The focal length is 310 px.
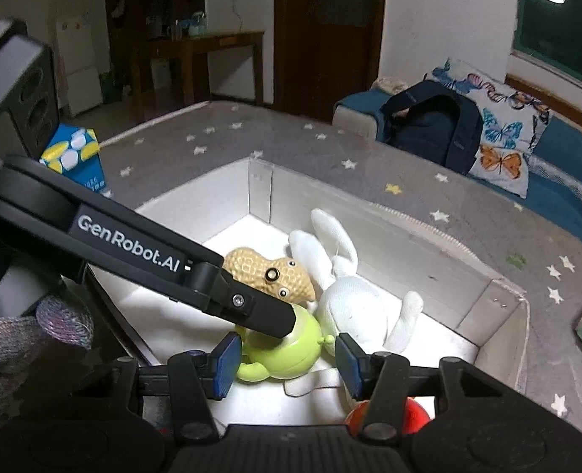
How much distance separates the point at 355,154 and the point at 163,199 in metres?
0.336

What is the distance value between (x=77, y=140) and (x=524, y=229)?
62.4cm

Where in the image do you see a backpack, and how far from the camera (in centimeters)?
[435,128], 102.7 centimeters

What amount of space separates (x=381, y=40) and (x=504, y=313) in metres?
1.969

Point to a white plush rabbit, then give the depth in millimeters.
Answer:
[355,301], 196 millimeters

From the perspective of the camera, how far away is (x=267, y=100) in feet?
7.631

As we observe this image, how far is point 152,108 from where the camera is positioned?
275.1 cm

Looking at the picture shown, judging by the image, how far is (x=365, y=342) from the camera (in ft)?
0.593

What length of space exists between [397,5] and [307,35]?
732 millimetres

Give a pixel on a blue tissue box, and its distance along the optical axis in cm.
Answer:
[77, 156], 34.0 cm

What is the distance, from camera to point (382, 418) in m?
0.058

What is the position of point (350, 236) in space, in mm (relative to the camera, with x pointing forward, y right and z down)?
(266, 51, 0)

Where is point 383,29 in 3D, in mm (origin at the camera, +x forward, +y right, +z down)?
(1585, 568, -1301)

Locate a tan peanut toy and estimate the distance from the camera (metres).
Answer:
(270, 274), 0.223 metres

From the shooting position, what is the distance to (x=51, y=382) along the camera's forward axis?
0.600 feet

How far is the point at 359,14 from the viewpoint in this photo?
1.669 m

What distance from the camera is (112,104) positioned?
3.237 metres

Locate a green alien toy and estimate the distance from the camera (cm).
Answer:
[288, 352], 17.3 cm

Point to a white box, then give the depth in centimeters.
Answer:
[414,242], 22.7 centimeters

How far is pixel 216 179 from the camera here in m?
0.288

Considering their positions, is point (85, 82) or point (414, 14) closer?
point (414, 14)

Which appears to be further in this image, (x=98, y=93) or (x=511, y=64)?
(x=98, y=93)

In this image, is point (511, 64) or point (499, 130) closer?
point (499, 130)
